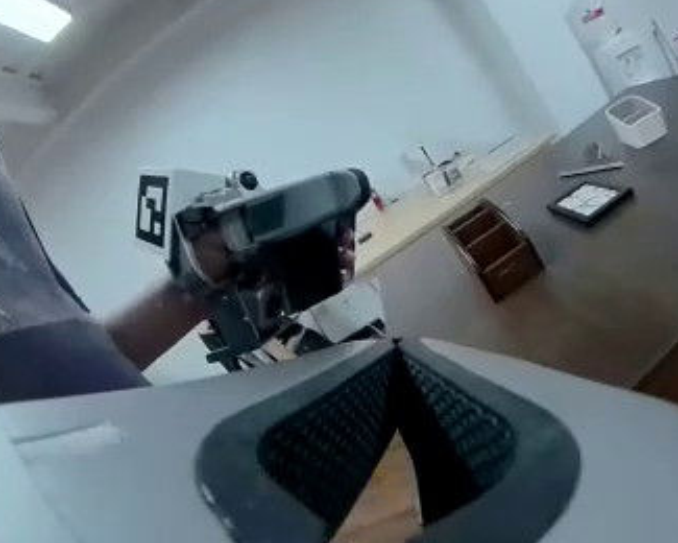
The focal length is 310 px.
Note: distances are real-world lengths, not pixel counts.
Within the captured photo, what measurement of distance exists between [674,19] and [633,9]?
607 mm

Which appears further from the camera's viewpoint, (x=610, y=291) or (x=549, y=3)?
(x=549, y=3)

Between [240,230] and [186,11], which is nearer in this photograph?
[240,230]

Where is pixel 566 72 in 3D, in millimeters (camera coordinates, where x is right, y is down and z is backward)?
(1489, -1262, -1444)

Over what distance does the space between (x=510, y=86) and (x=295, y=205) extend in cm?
229.3

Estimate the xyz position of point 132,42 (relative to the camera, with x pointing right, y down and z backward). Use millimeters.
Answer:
(-1517, -1432, -1669)

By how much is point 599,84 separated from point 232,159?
2.627 m

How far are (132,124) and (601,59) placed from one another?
11.459ft

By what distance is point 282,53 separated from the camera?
1732mm

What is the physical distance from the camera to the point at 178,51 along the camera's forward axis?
174.1 cm

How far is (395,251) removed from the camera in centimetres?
112.3

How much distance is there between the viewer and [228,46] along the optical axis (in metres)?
1.726

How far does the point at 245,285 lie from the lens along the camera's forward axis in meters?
0.245

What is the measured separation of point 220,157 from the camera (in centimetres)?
197.4

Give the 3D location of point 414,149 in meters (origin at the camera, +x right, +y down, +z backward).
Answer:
(0.477, -0.785, -1.893)

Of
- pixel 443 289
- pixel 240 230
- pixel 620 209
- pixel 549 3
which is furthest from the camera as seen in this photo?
pixel 549 3

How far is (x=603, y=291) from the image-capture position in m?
0.320

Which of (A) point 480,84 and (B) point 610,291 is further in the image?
(A) point 480,84

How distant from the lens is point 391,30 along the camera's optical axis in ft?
5.409

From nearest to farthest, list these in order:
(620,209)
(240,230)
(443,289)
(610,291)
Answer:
(240,230) < (610,291) < (620,209) < (443,289)

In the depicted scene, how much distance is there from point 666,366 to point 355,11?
2.291 meters

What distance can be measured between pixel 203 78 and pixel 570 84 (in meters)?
2.505

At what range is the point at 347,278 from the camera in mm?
255
